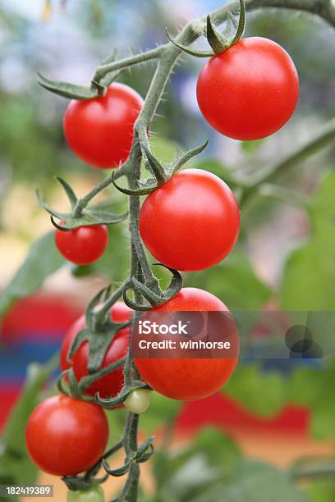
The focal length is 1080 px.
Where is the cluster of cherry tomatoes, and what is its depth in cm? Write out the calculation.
Position in the image: (167, 234)
Edge pixels: (69, 473), (240, 40)
Size in the image = sqrt((240 - 69)^2 + (473 - 40)^2) = 466 px
True size ≈ 11.9 cm
Distance = focal length * true size / size in the image = 1080 * 11.9 / 466 = 27.6 cm
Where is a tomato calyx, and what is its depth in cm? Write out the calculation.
Position in the image: (95, 344)
Edge pixels: (75, 396), (122, 285)
Size in the image = sqrt((122 - 75)^2 + (396 - 285)^2) = 121 px
True size ≈ 3.4 cm
Distance = focal length * true size / size in the image = 1080 * 3.4 / 121 = 30.3 cm
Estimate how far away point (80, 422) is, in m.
0.304
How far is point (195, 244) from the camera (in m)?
0.269
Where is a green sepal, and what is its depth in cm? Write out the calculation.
Position in the image: (158, 172)
Edge pixels: (121, 192), (208, 143)
Size in the image = sqrt((208 - 121)^2 + (192 - 143)^2) = 100 px
True size ≈ 2.5 cm
Distance = focal length * true size / size in the image = 1080 * 2.5 / 100 = 27.0 cm
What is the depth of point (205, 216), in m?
0.269
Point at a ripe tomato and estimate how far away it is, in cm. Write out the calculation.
Position in the image: (185, 368)
Edge pixels: (180, 399), (201, 289)
Size in the image = sqrt((201 - 180)^2 + (399 - 289)^2) = 112 px
True size ≈ 2.8 cm
Distance = focal length * true size / size in the image = 1080 * 2.8 / 112 = 27.0 cm
